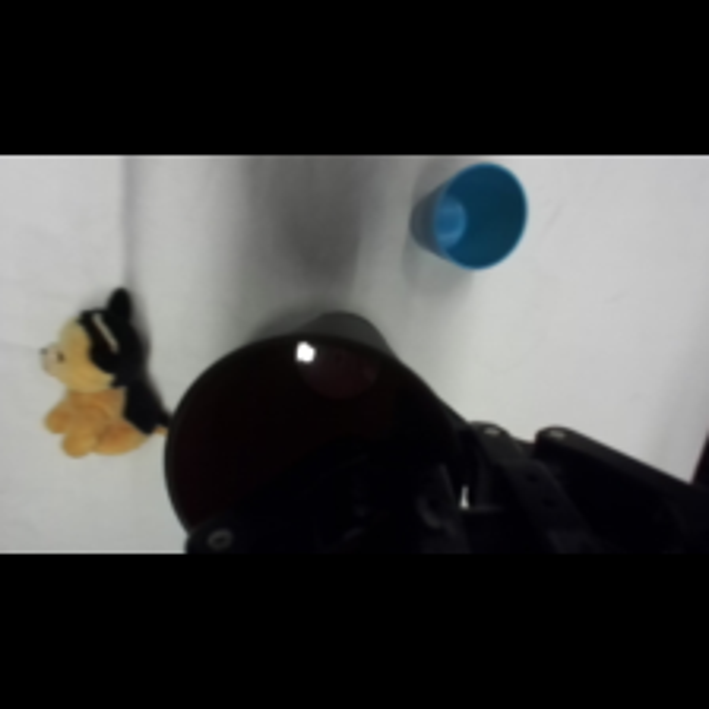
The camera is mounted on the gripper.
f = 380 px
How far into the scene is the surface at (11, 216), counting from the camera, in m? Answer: approx. 0.311 metres
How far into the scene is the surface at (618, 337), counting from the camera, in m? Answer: approx. 0.465 metres
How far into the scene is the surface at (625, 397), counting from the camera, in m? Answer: approx. 0.494 metres
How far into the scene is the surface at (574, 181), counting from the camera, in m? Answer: approx. 0.399 metres
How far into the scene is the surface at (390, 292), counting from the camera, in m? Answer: approx. 0.392 metres
